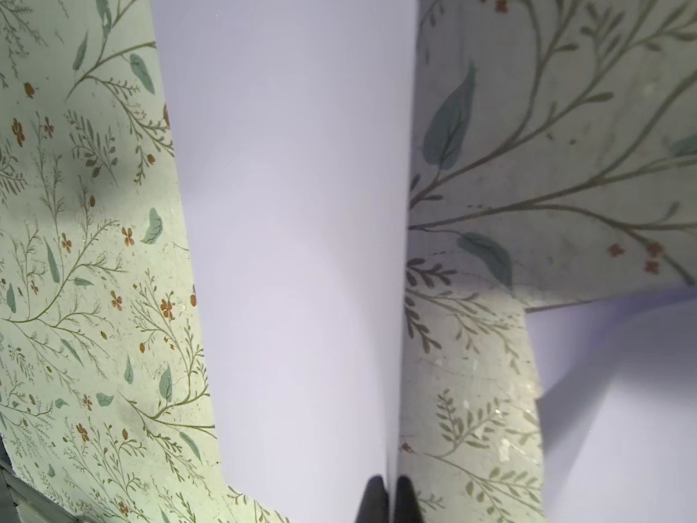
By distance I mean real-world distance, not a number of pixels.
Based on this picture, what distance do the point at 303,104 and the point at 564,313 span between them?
0.126m

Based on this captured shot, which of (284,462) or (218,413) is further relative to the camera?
(218,413)

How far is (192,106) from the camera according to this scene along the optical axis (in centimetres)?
19.7

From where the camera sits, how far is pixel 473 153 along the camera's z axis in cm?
12.8

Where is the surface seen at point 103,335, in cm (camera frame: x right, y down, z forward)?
(-18.3, 5.3, 30.6)

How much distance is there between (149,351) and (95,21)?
184 mm

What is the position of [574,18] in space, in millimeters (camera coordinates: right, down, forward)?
(66, -66, 105)

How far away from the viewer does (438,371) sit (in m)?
0.152

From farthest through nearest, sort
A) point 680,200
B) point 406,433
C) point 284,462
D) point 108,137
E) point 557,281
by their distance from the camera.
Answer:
1. point 108,137
2. point 284,462
3. point 406,433
4. point 557,281
5. point 680,200

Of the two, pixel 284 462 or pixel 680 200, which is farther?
pixel 284 462

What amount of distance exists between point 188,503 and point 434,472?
22.7cm

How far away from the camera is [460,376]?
0.481 feet

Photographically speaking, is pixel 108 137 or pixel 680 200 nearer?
pixel 680 200

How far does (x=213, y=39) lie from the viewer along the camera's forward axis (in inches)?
7.10

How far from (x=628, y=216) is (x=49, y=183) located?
353mm

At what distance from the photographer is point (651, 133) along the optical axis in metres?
0.099

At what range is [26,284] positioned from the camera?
1.195 ft

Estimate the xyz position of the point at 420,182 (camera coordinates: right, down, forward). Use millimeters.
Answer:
(28, -27, 141)

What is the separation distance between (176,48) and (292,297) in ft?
0.403

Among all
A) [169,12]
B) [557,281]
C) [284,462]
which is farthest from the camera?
[284,462]

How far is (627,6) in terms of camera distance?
9.8 cm

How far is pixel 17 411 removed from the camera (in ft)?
1.535

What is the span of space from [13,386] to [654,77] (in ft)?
1.966
